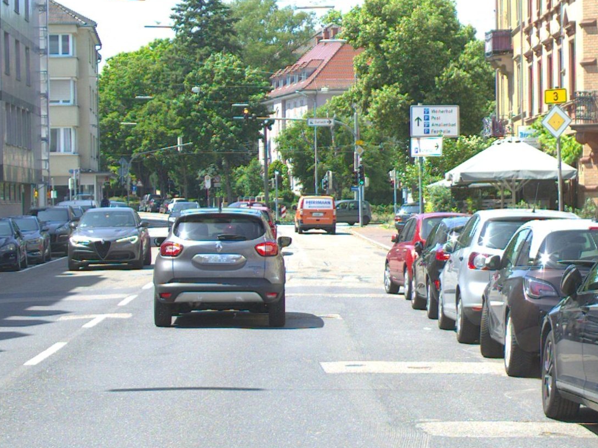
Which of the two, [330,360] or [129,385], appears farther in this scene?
[330,360]

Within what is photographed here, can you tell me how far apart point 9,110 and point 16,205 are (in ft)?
13.1

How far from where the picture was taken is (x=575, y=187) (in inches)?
2454

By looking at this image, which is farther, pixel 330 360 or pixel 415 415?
pixel 330 360

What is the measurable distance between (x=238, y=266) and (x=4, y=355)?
4642 millimetres

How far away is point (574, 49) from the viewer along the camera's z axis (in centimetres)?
6290

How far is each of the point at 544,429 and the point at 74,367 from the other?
20.6 feet

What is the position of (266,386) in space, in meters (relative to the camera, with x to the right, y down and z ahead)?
(-0.28, 1.41, 16.32)

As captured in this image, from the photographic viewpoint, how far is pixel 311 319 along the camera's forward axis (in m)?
26.5

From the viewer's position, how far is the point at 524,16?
76.7 m

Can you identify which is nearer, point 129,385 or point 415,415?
point 415,415

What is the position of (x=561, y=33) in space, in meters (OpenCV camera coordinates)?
(9.19, -6.64, 65.78)

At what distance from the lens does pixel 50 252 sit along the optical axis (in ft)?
180

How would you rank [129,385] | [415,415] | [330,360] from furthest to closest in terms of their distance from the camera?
[330,360] > [129,385] > [415,415]

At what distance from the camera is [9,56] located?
72.1m

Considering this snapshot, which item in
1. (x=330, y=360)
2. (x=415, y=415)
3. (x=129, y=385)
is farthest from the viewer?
(x=330, y=360)

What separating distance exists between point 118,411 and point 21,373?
3.18 meters

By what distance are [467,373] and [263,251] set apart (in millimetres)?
6516

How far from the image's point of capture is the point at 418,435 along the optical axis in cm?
1300

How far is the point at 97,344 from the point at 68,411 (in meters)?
6.75

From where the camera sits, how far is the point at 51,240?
2169 inches

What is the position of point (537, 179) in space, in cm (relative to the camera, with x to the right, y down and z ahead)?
(729, -134, 5736)

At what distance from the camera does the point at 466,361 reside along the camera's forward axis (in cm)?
1949
